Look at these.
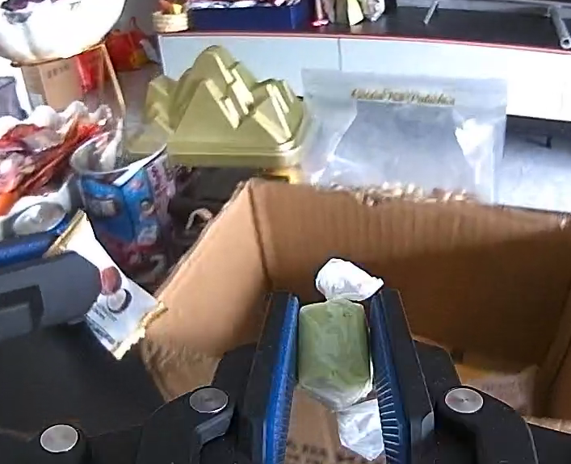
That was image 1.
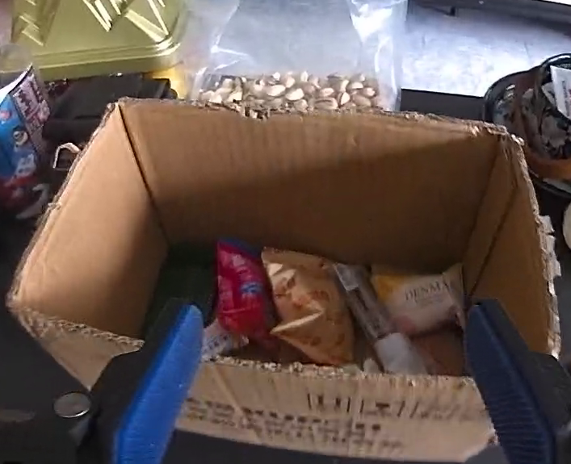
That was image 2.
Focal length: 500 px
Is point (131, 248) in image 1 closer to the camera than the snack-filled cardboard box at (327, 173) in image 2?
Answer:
no
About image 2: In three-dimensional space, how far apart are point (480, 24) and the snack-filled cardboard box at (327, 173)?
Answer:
1.321 m
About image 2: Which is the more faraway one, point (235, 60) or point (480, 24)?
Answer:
point (480, 24)
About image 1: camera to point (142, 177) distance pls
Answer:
0.434 m
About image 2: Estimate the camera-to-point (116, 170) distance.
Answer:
0.296 m
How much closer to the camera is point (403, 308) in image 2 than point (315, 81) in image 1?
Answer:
0.156 m
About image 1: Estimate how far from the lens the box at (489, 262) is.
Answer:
0.309 m
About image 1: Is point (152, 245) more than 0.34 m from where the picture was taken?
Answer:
yes
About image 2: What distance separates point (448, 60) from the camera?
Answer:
1.229 m
